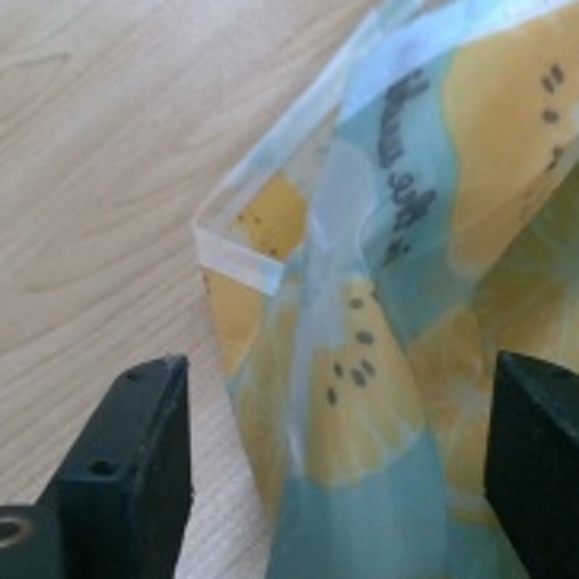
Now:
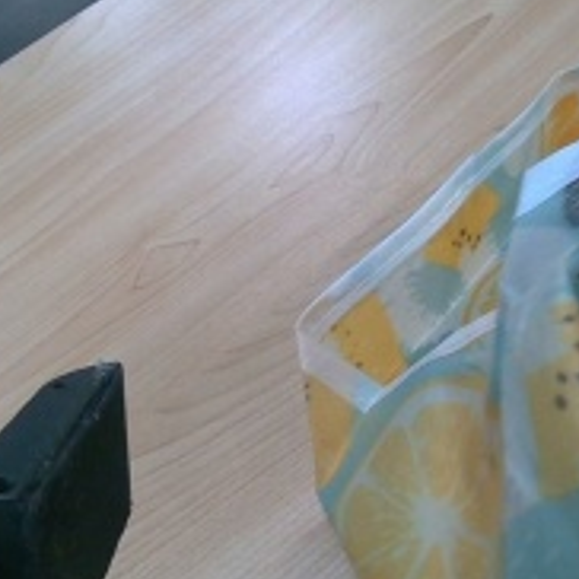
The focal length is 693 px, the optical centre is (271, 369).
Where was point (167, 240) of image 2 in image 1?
[24, 55]
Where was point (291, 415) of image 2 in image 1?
[207, 286]
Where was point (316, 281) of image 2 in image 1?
[230, 105]
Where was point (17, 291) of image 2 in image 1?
out of view
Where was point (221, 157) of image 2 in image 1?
out of view
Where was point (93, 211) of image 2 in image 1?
out of view
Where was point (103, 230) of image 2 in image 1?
out of view
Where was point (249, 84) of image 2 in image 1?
out of view
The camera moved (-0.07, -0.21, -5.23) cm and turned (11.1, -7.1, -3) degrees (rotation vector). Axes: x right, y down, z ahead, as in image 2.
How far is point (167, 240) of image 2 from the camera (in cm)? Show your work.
Match in image 1: (24, 55)
Lens distortion: small
With the camera's turn undone = (24, 55) rotated by (-11.1, 7.1, 3) degrees = (141, 204)
Parallax in y = 204 - 240 = -36 px
Pixels from centre = 204 - 369 = -165 px
Depth = (focal length · move down - pixels from centre · move ahead) / parallax = (693 · (-0.21) - (-165) · (-5.23)) / (-36) = (-145.53 - 862.95) / (-36) = -1008.48 / (-36) = 28.0 cm
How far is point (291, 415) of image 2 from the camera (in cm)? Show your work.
Match in image 1: (207, 286)
Lens distortion: small
With the camera's turn undone = (207, 286) rotated by (-11.1, 7.1, 3) degrees = (294, 420)
Parallax in y = 420 - 415 = 5 px, too small to triangulate
Depth ≈ 22.2 cm
